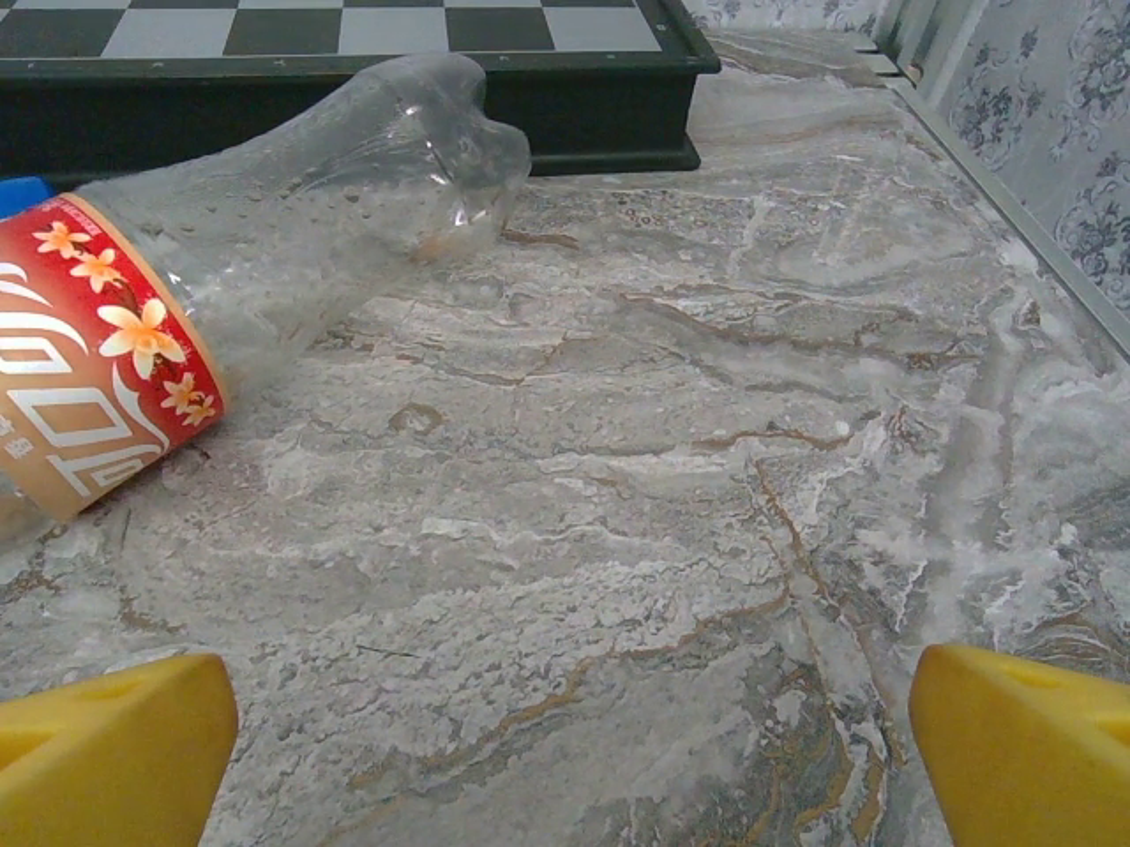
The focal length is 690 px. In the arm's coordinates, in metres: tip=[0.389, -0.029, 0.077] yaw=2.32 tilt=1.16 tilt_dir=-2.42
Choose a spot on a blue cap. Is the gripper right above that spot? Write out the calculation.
Blue cap: at (22, 193)
Spot straight below the gripper: (561, 794)
Gap right in the image ≈ -0.143 m
Gap up in the image ≈ 0.131 m
Image right, in the arm's axes = (cos(yaw), sin(yaw)) = (cos(2.32), sin(2.32)) = (-0.681, 0.732)
Image up, in the arm's axes = (-sin(yaw), cos(yaw)) = (-0.732, -0.681)
Move = gap right · image right + gap up · image up = -0.143 · (-0.681, 0.732) + 0.131 · (-0.732, -0.681) = (0.001, -0.194) m
New position = tip + move = (0.389, -0.029) + (0.001, -0.194) = (0.390, -0.223) m
Distance to move = √(0.001² + (-0.194)²) = 0.194 m
Lined up (within 0.02 m)? 0.194 ≥ 0.02, so no
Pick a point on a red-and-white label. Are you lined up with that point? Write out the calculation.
Red-and-white label: at (108, 371)
Spot straight below the gripper: (561, 794)
Gap right in the image ≈ -0.095 m
Gap up in the image ≈ 0.068 m
Image right, in the arm's axes = (cos(yaw), sin(yaw)) = (cos(2.32), sin(2.32)) = (-0.681, 0.732)
Image up, in the arm's axes = (-sin(yaw), cos(yaw)) = (-0.732, -0.681)
Move = gap right · image right + gap up · image up = -0.095 · (-0.681, 0.732) + 0.068 · (-0.732, -0.681) = (0.015, -0.116) m
New position = tip + move = (0.389, -0.029) + (0.015, -0.116) = (0.404, -0.145) m
Distance to move = √(0.015² + (-0.116)²) = 0.117 m
Lined up (within 0.02 m)? 0.117 ≥ 0.02, so no
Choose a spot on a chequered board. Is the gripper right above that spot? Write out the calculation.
Chequered board: at (154, 30)
Spot straight below the gripper: (561, 794)
Gap right in the image ≈ -0.149 m
Gap up in the image ≈ 0.239 m
Image right, in the arm's axes = (cos(yaw), sin(yaw)) = (cos(2.32), sin(2.32)) = (-0.681, 0.732)
Image up, in the arm's axes = (-sin(yaw), cos(yaw)) = (-0.732, -0.681)
Move = gap right · image right + gap up · image up = -0.149 · (-0.681, 0.732) + 0.239 · (-0.732, -0.681) = (-0.073, -0.272) m
New position = tip + move = (0.389, -0.029) + (-0.073, -0.272) = (0.316, -0.301) m
Distance to move = √((-0.073)² + (-0.272)²) = 0.282 m
Lined up (within 0.02 m)? 0.282 ≥ 0.02, so no
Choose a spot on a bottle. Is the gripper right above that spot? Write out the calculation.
Bottle: at (163, 290)
Spot straight below the gripper: (561, 794)
Gap right in the image ≈ -0.088 m
Gap up in the image ≈ 0.086 m
Image right, in the arm's axes = (cos(yaw), sin(yaw)) = (cos(2.32), sin(2.32)) = (-0.681, 0.732)
Image up, in the arm's axes = (-sin(yaw), cos(yaw)) = (-0.732, -0.681)
Move = gap right · image right + gap up · image up = -0.088 · (-0.681, 0.732) + 0.086 · (-0.732, -0.681) = (-0.003, -0.123) m
New position = tip + move = (0.389, -0.029) + (-0.003, -0.123) = (0.386, -0.152) m
Distance to move = √((-0.003)² + (-0.123)²) = 0.123 m
Lined up (within 0.02 m)? 0.123 ≥ 0.02, so no
